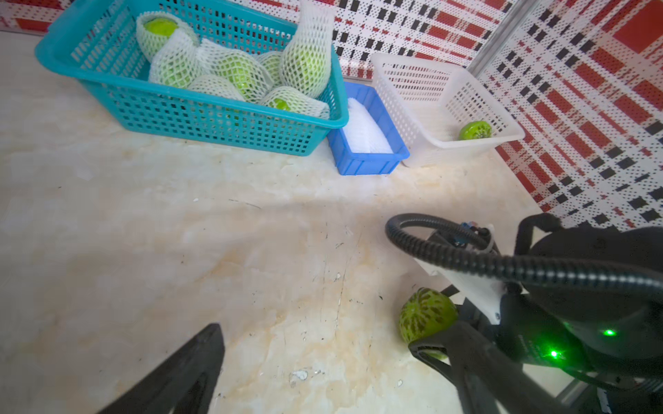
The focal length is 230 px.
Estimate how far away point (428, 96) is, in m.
0.66
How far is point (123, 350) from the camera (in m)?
0.22
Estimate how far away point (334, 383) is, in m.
0.27
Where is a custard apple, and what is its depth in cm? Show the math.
Pixel: (427, 315)
Endpoints: (399, 322), (451, 301)
Span in the image = sqrt((451 - 399)**2 + (322 - 301)**2) = 56 px
Actual span ~ 6.9 cm
Depth = focal length * actual span / span in the image = 230 * 6.9 / 56 = 28.3 cm
